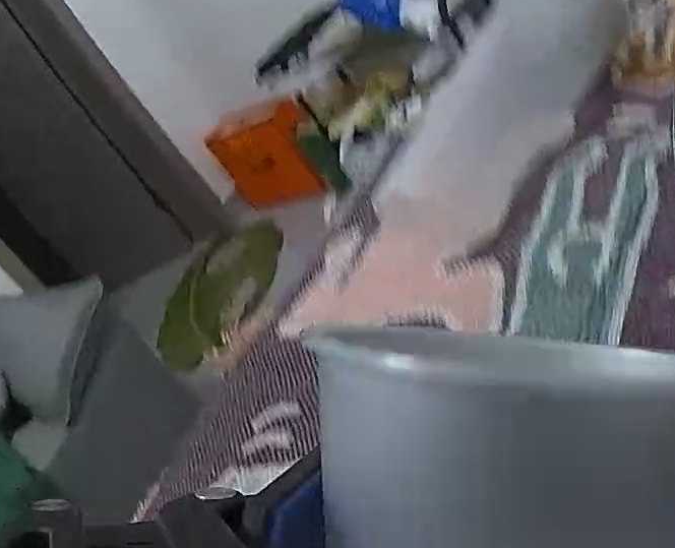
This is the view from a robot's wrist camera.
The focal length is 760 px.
### Compare the spot at [360, 527] with the spot at [259, 179]: which one is closer to the camera?
The spot at [360, 527].

### What's the z-distance of the spot at [211, 377] from the camera? No need to be exact.
Approx. 7 feet.

### What's the range from the camera to the spot at [113, 242]? No need to be exact.
Approx. 10 feet.

### how about the spot at [434, 75], is it farther than 4 feet from the camera
True or false?
True.

### How far into the scene is the spot at [178, 208], counting from the camera? No need to be exact.
Approx. 10 feet.

### Under 0.58 feet from the camera, the spot at [544, 162]? True or false?
False.

